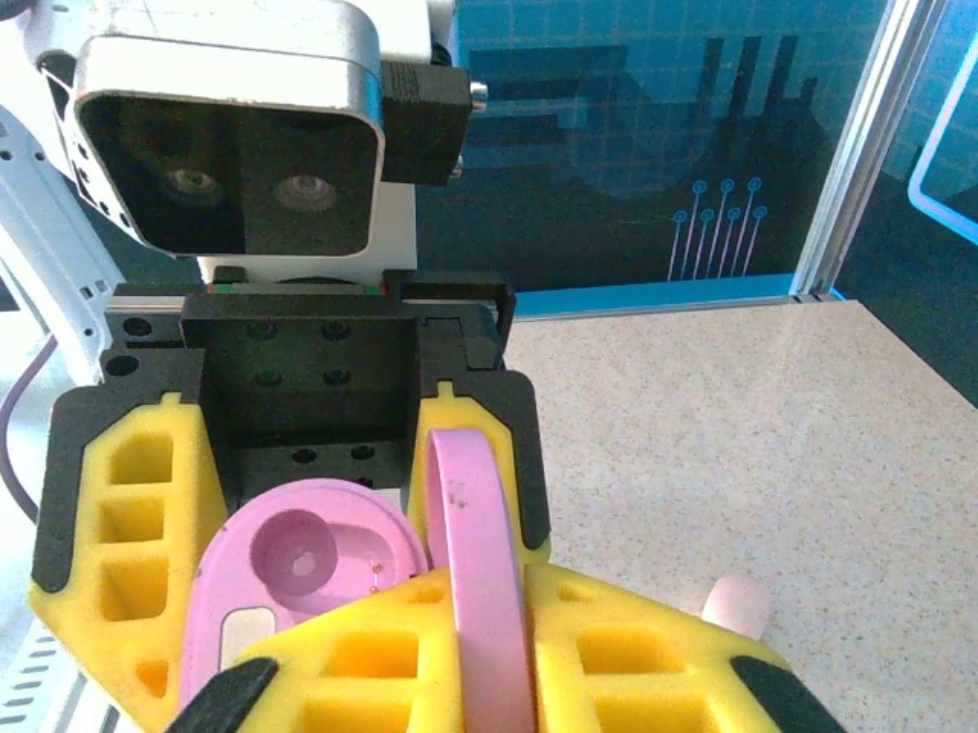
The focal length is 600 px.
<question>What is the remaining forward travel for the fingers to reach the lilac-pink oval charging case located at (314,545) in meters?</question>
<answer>0.016 m</answer>
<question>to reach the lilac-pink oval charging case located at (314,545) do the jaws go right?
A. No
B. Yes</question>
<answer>A. No</answer>
